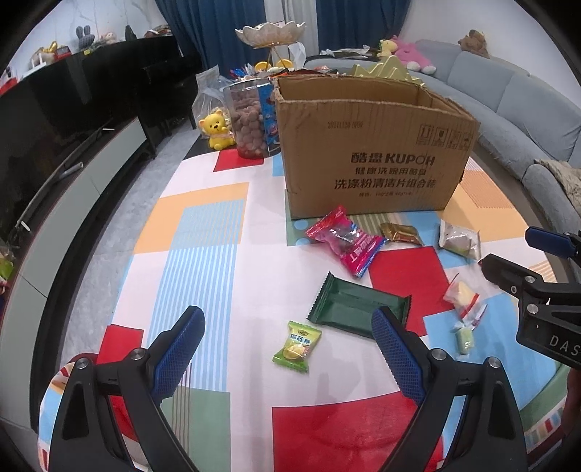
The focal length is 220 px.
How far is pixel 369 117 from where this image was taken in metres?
0.169

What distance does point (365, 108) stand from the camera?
0.530 feet

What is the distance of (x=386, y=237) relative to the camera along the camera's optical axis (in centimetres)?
24.0

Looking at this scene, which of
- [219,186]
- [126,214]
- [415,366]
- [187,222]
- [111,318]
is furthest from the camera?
[126,214]

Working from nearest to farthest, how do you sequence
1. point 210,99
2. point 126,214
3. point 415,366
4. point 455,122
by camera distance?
1. point 415,366
2. point 455,122
3. point 210,99
4. point 126,214

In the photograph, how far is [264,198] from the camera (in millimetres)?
318

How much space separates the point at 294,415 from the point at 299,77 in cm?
39.5

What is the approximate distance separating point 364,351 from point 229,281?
0.157 metres

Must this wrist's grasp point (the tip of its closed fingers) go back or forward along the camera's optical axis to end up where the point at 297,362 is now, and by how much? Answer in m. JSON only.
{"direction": "forward", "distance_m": 0.040}

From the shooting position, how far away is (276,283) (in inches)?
9.11

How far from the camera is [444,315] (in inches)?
7.24

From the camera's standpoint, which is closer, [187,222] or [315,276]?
[315,276]

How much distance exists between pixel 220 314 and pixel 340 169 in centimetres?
19.5

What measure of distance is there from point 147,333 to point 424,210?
0.392m

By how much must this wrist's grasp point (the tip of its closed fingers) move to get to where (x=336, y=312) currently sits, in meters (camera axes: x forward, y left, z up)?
(0.066, -0.045, -0.025)

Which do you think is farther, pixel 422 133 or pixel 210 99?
pixel 210 99

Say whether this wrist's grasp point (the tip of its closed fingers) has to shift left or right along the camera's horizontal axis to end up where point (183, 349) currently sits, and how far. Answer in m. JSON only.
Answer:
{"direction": "left", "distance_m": 0.045}

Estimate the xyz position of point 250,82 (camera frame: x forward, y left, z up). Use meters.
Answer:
(0.342, 0.072, 0.317)

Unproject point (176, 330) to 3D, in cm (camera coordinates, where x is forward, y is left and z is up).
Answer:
(8.3, 4.8, -3.6)

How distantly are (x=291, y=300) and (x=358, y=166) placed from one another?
0.155 meters

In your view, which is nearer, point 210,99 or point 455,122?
point 455,122

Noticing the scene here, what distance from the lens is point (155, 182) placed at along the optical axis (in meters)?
1.196

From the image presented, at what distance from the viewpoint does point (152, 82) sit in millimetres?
1044

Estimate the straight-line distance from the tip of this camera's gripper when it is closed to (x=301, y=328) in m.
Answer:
0.075

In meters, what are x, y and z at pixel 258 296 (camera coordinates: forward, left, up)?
(0.224, 0.030, -0.051)

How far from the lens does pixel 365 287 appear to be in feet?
0.682

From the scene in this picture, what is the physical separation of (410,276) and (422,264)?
0.025m
